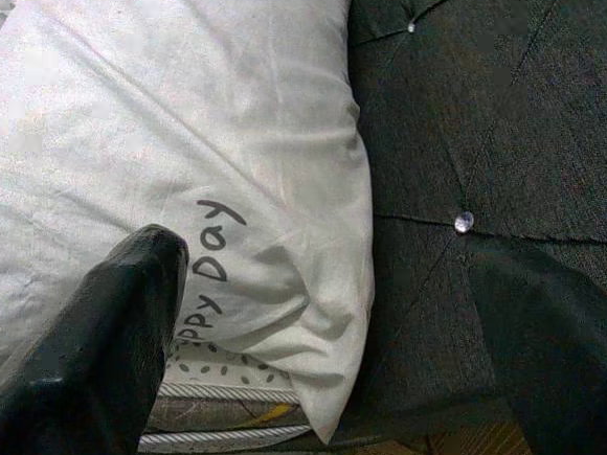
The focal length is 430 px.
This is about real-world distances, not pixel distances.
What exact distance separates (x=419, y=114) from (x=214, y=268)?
0.283 m

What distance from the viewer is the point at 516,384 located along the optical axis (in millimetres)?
83

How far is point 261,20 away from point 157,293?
1.107ft

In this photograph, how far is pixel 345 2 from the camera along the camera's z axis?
0.548m

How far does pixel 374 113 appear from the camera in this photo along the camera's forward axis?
510 millimetres

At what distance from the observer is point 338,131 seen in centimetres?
36.7

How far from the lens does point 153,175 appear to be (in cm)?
26.3

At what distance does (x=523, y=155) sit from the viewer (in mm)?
330

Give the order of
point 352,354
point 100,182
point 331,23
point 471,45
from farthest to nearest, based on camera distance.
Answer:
point 331,23 → point 471,45 → point 352,354 → point 100,182

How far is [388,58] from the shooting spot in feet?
1.676

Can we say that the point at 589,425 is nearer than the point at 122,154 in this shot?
Yes

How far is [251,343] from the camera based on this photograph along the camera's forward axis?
32.8 centimetres

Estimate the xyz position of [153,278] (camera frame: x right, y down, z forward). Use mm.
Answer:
(-27, 9, 75)

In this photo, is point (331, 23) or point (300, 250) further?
point (331, 23)

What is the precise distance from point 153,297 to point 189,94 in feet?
0.803

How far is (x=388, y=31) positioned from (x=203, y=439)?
19.41 inches

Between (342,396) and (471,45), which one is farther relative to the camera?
(471,45)

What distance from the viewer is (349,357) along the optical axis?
0.960 ft

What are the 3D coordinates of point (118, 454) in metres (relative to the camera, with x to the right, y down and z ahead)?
(-0.030, 0.036, 0.067)

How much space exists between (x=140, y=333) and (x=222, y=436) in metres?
0.364

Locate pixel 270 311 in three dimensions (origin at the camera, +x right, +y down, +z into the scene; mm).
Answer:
(-23, 59, 301)

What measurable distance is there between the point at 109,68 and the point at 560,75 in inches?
12.56

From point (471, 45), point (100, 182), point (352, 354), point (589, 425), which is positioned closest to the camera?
point (589, 425)
